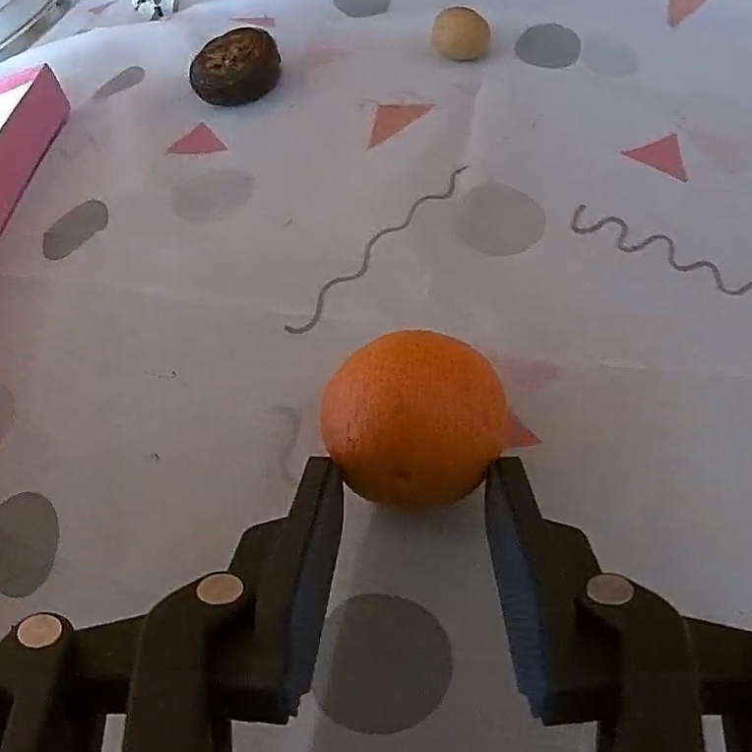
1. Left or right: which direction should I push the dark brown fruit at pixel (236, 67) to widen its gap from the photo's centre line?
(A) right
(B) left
(B) left
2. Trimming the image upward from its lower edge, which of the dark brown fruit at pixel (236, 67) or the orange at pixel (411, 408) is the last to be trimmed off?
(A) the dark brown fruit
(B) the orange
(A) the dark brown fruit
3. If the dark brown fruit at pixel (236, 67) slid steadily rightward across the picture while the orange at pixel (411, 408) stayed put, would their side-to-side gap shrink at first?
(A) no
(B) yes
(B) yes
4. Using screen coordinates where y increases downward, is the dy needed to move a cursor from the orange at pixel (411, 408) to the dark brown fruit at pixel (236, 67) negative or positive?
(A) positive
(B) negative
(B) negative
